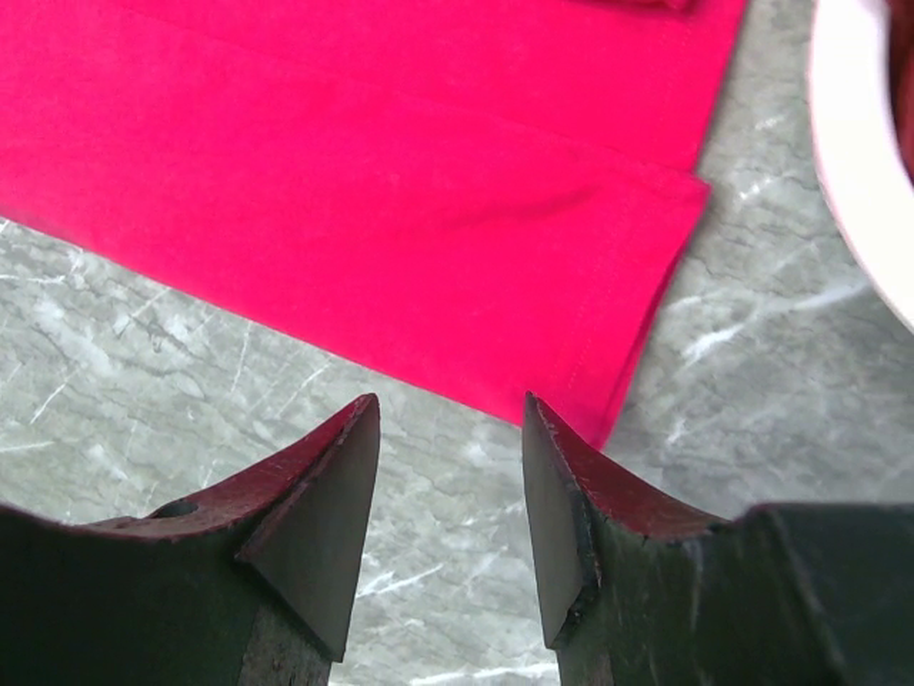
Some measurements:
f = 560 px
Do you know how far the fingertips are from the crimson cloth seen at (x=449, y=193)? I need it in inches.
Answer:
3.4 in
